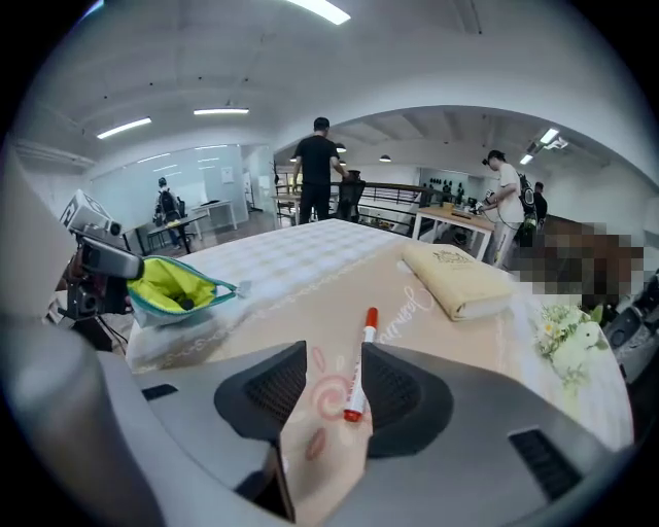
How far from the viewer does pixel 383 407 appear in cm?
7.3

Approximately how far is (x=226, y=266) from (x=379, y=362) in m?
0.416

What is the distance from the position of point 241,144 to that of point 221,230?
2539mm

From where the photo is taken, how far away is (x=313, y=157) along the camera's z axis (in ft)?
5.320

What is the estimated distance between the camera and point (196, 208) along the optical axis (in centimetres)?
304.0

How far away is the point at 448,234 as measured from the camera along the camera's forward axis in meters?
3.165

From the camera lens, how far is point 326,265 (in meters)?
0.362

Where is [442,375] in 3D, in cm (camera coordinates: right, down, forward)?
(4.9, 4.9, 5.3)

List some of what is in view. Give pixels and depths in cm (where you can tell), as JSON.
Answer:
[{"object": "pencil pouch", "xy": [175, 288]}, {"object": "red-capped pen", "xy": [355, 395], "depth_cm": 12.0}]

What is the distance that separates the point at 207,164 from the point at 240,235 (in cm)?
237.2

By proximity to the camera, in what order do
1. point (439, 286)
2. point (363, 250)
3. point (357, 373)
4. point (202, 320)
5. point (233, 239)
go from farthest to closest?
1. point (233, 239)
2. point (363, 250)
3. point (439, 286)
4. point (202, 320)
5. point (357, 373)

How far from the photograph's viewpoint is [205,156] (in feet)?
9.606

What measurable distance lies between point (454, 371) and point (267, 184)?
5.284 m

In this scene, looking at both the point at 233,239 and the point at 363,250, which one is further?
the point at 233,239

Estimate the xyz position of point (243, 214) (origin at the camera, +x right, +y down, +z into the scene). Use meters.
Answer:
(-2.742, -1.618, 4.220)

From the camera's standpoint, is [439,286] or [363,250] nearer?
[439,286]

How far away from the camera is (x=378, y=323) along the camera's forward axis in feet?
0.690

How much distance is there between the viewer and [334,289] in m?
0.279
